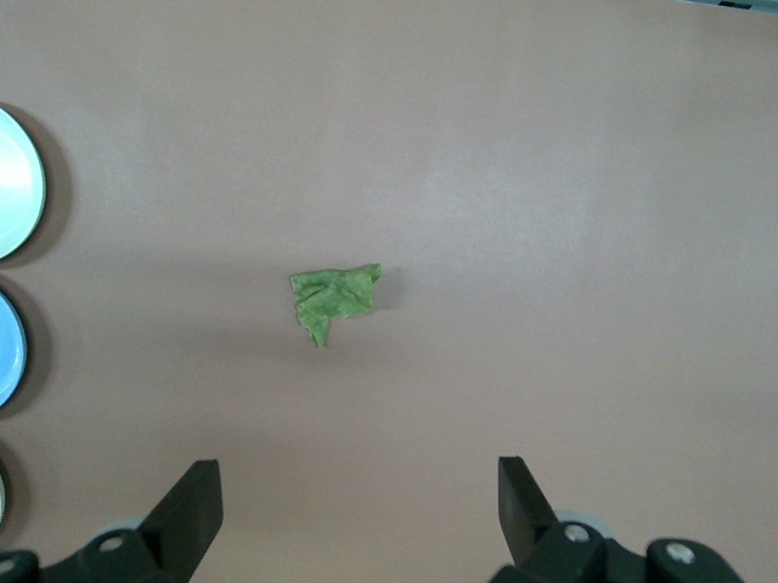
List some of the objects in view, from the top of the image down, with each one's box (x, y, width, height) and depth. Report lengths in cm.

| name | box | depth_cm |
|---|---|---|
| light cyan plate | [0, 109, 45, 150] | 54.6 |
| green cloth | [291, 264, 91, 83] | 55.6 |
| light cyan plate | [0, 293, 27, 114] | 56.3 |

